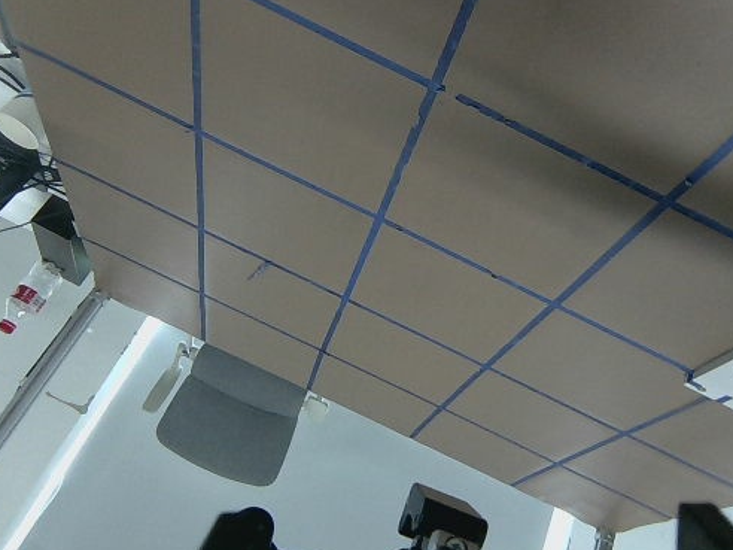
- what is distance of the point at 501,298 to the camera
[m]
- 0.879 metres
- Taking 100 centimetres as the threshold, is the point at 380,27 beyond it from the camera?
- no
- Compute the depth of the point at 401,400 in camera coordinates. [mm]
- 1313 millimetres
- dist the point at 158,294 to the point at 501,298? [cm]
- 73.7 centimetres
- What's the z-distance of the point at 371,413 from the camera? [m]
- 1.439 metres
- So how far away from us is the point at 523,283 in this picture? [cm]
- 83.0 centimetres
